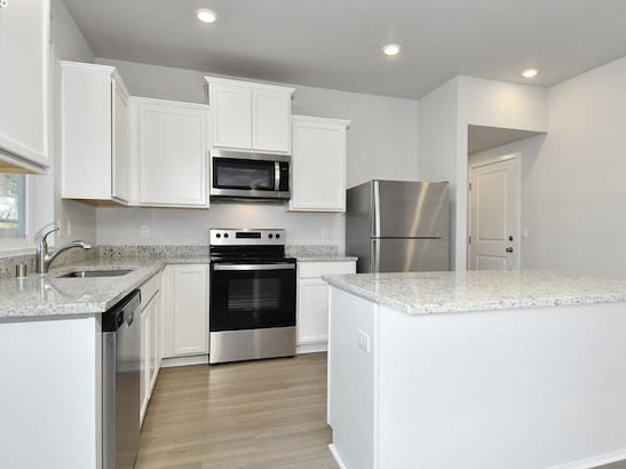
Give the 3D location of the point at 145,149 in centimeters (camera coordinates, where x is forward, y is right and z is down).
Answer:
(309, -142, -72)

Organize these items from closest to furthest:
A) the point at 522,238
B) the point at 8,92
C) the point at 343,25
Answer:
the point at 8,92 < the point at 343,25 < the point at 522,238

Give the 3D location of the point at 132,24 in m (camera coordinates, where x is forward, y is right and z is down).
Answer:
(2.80, -1.38, -1.61)

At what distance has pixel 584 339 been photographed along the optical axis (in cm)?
162

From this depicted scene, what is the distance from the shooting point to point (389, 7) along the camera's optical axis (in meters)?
2.51

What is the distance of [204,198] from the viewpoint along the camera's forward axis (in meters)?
3.25

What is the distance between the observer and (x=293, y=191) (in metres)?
3.49

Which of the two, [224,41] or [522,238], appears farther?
[522,238]

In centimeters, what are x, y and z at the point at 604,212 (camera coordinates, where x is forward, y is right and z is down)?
(333, 276, -21)

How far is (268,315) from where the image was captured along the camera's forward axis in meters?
3.17

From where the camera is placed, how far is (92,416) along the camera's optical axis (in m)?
1.22

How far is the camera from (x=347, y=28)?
2.79 m

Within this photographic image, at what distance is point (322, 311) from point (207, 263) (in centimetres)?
112

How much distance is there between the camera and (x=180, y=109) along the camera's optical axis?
3164 millimetres

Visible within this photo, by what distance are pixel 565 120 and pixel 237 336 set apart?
13.0 ft

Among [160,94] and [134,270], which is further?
[160,94]

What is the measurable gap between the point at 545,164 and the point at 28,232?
15.5 ft

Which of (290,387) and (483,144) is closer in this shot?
(290,387)

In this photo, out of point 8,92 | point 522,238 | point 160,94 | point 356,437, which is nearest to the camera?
point 8,92

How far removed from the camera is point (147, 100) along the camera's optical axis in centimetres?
307

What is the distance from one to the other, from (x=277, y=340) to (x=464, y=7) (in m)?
2.97

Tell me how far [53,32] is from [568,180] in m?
4.59

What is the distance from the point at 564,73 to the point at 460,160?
4.37ft
